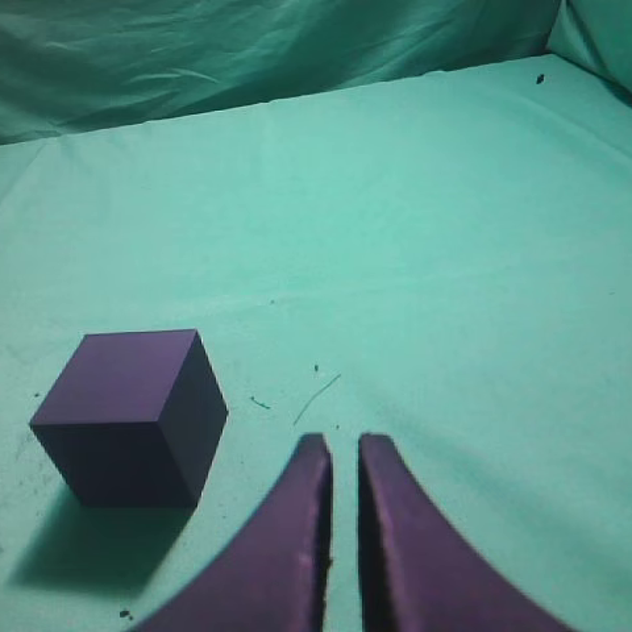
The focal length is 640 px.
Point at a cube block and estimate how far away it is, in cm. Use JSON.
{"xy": [131, 415], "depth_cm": 24.6}
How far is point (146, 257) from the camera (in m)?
0.453
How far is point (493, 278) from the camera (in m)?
0.370
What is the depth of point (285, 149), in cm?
55.9
